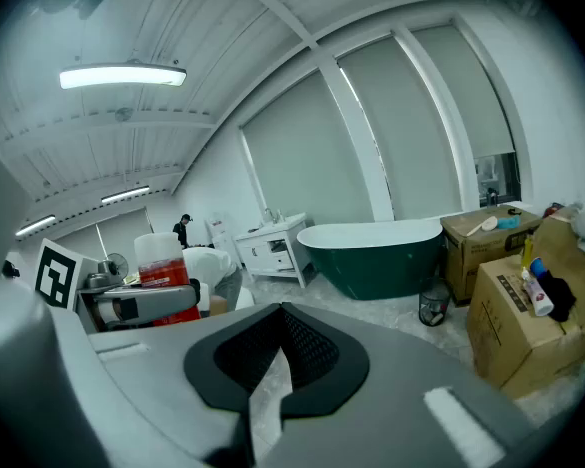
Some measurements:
Query: For this image, determine the depth of the bathtub at x=378, y=252.
[a] 854.1 centimeters
[b] 99.5 centimeters
[c] 203.7 centimeters
[d] 417.1 centimeters
Result: b
Query: For this image, determine the depth of point x=302, y=193.
[a] 325.6 centimeters
[b] 202.9 centimeters
Result: b
Query: Need the farther of point x=363, y=194 and the bottle at x=163, y=271 from the camera.
[a] point x=363, y=194
[b] the bottle at x=163, y=271
Result: a
